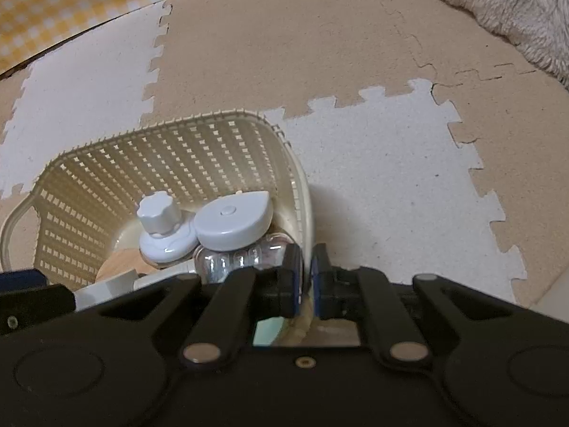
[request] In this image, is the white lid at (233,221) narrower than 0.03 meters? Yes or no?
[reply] No
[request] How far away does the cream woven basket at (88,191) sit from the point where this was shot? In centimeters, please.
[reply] Around 23.6 centimeters
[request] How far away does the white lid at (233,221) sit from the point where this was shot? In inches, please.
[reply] Around 8.9 inches
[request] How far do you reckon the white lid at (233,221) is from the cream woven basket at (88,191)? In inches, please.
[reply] Around 4.9 inches
